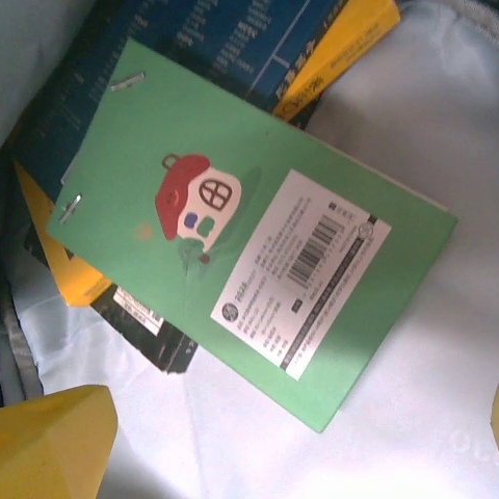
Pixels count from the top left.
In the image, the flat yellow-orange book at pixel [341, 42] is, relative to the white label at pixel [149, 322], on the right.
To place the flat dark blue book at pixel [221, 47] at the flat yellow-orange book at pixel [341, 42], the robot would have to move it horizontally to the right in the image.
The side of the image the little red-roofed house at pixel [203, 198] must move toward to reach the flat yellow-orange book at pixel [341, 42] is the right.
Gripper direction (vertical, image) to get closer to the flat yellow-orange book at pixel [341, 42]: up.
